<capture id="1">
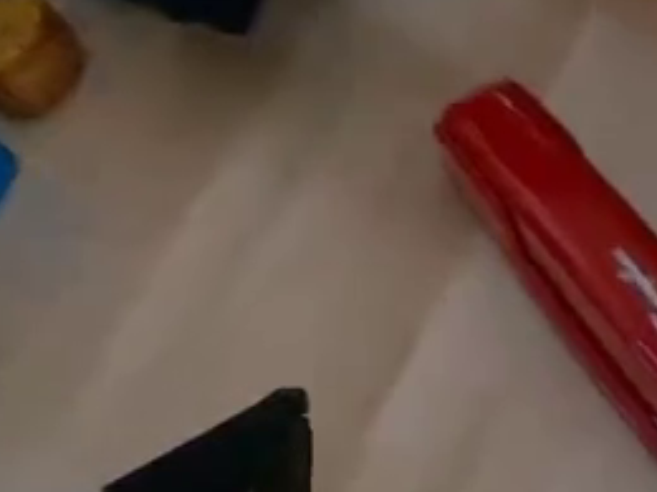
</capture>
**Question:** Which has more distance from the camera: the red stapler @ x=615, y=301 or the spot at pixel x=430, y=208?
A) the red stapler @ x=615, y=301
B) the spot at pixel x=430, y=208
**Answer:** B) the spot at pixel x=430, y=208

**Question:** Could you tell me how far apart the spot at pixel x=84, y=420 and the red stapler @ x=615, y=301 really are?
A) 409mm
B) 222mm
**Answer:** B) 222mm

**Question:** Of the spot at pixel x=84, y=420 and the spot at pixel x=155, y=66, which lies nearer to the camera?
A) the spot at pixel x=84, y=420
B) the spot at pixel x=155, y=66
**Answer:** A) the spot at pixel x=84, y=420

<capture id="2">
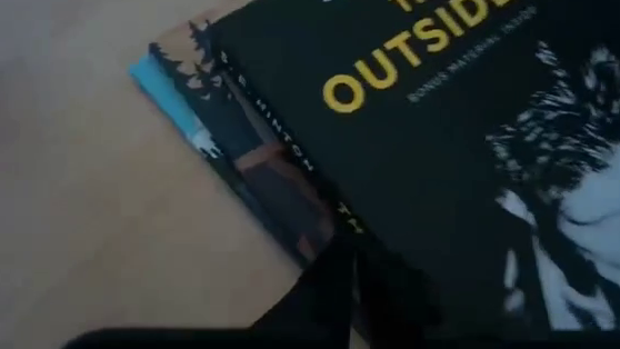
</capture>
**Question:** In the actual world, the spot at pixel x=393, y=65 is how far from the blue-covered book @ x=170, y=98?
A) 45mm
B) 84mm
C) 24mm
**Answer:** B) 84mm

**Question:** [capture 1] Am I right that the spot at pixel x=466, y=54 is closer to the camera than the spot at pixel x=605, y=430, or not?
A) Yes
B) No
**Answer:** B) No

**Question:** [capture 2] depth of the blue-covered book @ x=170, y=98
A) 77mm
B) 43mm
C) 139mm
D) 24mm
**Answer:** C) 139mm

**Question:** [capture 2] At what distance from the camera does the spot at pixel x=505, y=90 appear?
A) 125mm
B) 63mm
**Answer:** A) 125mm

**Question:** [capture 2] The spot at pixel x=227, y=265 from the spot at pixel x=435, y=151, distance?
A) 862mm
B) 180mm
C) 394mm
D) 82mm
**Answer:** D) 82mm

